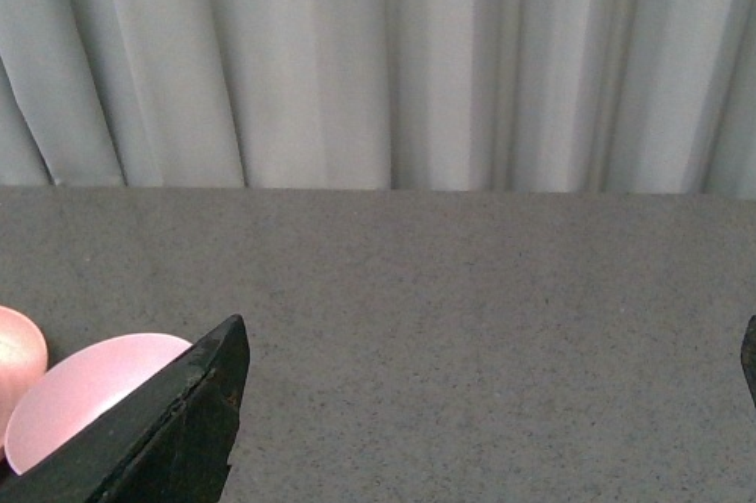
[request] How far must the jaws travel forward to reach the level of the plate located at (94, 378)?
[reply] 0.230 m
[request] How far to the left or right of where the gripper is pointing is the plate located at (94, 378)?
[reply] left by 0.253 m
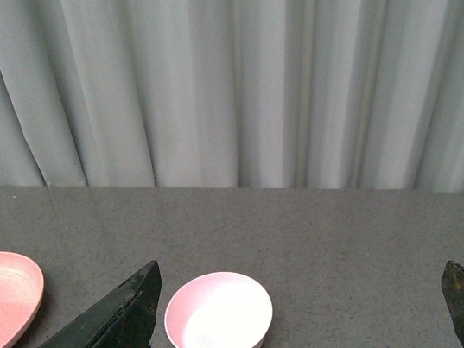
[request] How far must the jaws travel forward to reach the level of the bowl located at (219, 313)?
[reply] 0.231 m
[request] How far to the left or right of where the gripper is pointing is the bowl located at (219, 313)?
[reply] left by 0.070 m
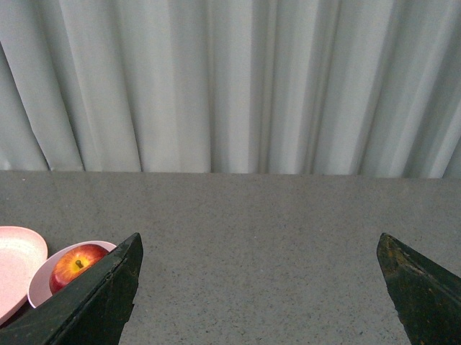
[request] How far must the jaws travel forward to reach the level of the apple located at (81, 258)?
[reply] 0.188 m
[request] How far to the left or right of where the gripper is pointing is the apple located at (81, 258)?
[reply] left by 0.201 m
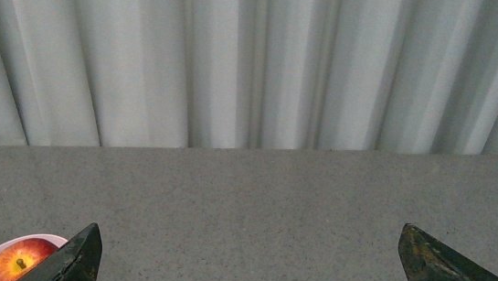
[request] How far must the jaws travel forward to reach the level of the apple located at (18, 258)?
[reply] 0.185 m
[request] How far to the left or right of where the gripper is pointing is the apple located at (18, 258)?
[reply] left by 0.205 m
